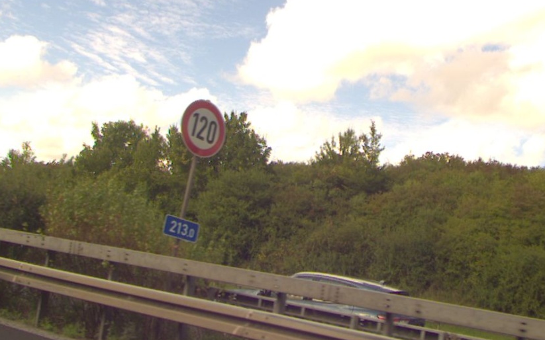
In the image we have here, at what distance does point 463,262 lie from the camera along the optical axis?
111ft

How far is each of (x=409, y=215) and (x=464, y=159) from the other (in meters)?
21.0

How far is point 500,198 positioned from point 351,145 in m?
15.6

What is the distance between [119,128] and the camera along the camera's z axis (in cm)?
6708

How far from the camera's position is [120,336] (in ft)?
28.5

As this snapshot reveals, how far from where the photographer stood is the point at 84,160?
63206mm

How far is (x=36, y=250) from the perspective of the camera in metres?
10.5

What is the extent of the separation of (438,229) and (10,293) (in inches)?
1140

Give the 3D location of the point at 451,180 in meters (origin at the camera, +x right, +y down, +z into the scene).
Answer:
(11.79, 0.64, 42.65)

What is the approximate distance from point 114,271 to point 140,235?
676 mm

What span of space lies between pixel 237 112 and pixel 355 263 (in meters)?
19.9

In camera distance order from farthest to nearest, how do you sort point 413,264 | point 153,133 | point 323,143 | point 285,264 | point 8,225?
point 153,133, point 323,143, point 285,264, point 413,264, point 8,225

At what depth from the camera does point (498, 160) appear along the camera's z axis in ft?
177

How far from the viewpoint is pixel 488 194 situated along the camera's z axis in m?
40.0

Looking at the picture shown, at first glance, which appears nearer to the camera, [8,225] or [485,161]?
[8,225]

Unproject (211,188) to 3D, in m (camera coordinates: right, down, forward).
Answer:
(-4.19, 1.32, 45.98)

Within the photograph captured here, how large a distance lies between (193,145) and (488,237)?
27772 mm

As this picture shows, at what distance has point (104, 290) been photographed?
834cm

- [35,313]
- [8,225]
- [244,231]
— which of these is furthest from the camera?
[244,231]

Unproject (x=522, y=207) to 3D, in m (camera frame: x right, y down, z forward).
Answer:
(13.80, 1.95, 35.35)

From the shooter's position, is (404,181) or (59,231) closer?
(59,231)

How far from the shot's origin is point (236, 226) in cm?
4348
